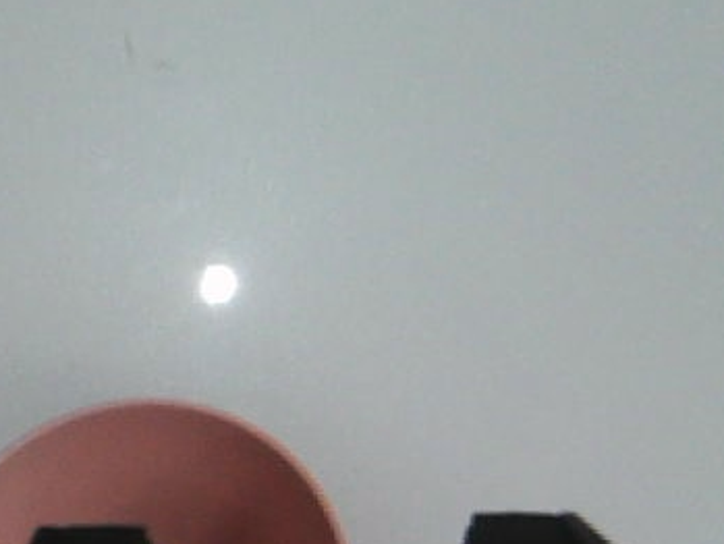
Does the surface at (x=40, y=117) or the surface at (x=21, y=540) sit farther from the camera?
the surface at (x=40, y=117)
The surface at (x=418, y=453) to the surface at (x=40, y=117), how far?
approx. 23.7 centimetres
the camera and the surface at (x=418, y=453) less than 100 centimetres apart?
yes
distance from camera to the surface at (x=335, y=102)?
approx. 49.0 centimetres
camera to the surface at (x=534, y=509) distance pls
approx. 39.0 centimetres
